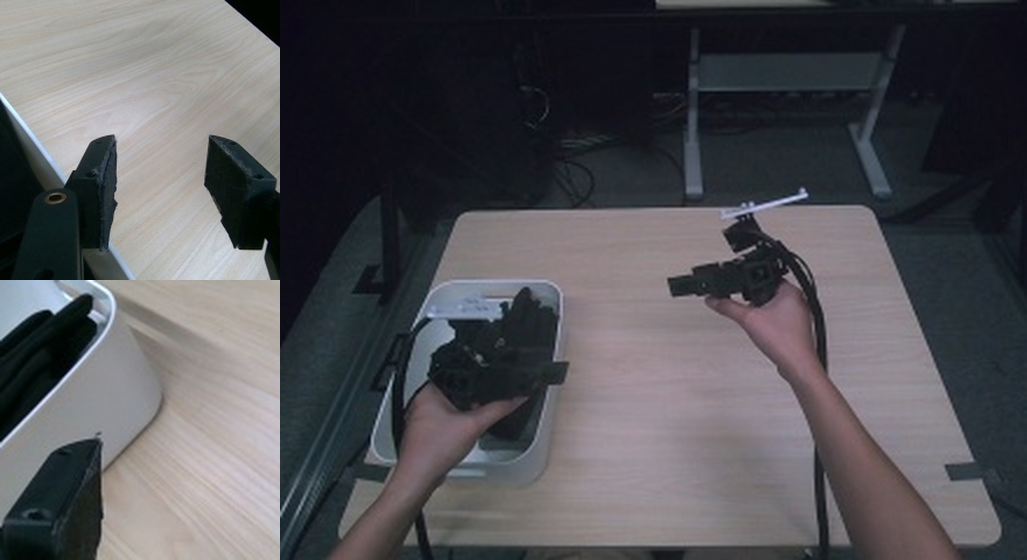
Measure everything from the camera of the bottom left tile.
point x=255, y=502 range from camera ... 11.2 in.
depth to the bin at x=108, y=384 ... 11.8 in.
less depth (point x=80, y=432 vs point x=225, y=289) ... Point x=80, y=432.
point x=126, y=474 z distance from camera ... 13.4 in.
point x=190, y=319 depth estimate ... 15.9 in.
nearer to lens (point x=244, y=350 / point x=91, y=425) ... Point x=91, y=425.
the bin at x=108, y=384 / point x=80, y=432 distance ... 1.4 in.
